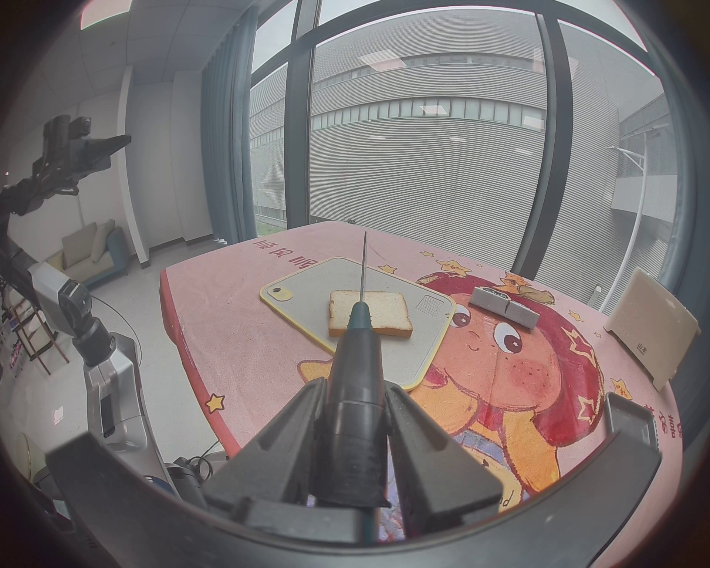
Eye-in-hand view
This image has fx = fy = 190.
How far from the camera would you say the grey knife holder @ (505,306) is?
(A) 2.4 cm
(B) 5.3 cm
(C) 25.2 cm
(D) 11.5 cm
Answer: (C)
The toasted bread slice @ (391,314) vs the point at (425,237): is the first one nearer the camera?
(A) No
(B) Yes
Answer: (B)
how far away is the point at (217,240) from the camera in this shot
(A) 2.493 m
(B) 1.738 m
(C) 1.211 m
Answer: (A)
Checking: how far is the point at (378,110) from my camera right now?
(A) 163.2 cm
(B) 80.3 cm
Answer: (B)
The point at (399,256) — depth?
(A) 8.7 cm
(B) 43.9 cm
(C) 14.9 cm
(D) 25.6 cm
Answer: (B)
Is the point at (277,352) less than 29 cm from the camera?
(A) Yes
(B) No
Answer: (A)
